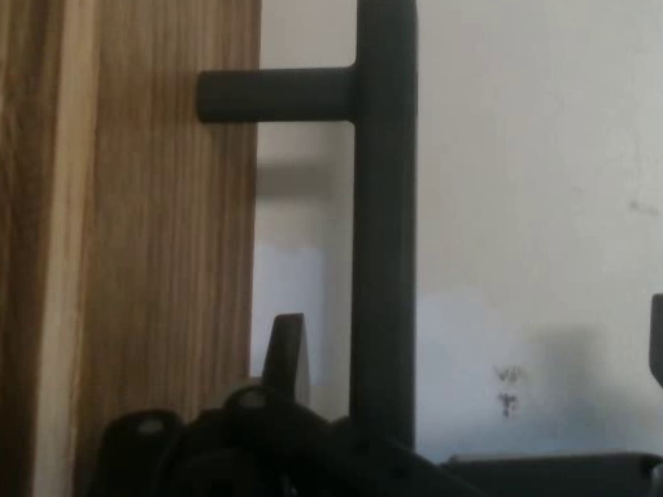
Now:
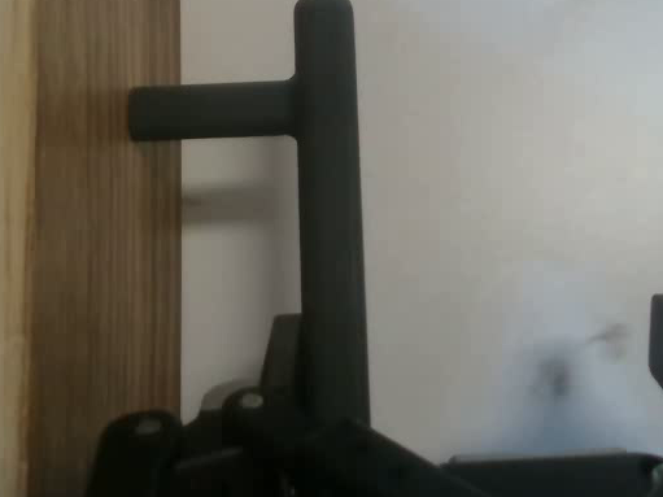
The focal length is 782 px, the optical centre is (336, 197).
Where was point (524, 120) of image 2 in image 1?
out of view
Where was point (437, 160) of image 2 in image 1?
out of view
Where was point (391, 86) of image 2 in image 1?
out of view
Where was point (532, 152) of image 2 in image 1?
out of view
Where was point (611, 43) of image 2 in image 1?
out of view
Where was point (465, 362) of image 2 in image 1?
out of view
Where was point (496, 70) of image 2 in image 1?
out of view
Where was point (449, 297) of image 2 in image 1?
out of view
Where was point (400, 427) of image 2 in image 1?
out of view
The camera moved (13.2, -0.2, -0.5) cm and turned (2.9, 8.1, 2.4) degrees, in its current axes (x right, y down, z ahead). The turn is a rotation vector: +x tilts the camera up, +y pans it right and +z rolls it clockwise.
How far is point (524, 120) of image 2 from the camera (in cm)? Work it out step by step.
Same point in image 1: out of view, so can't triangulate
Depth by eye ≈ 26.0 cm
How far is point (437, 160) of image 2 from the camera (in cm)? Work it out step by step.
Same point in image 1: out of view, so can't triangulate
Depth by eye ≈ 25.9 cm
